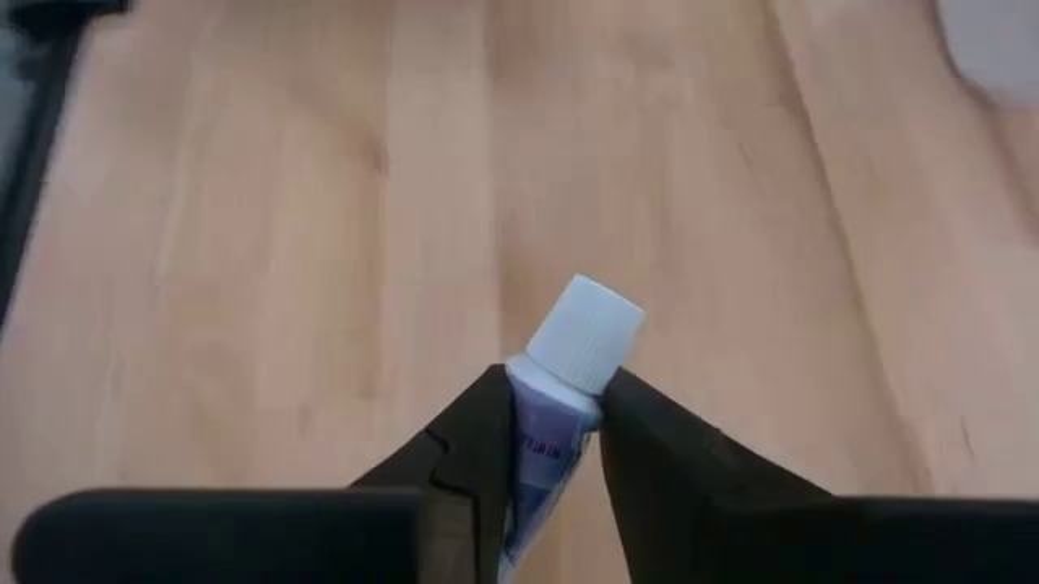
[request] Tell me the width of the pale cap in the real world. I need it in centimeters.
[reply] 1.6 centimetres
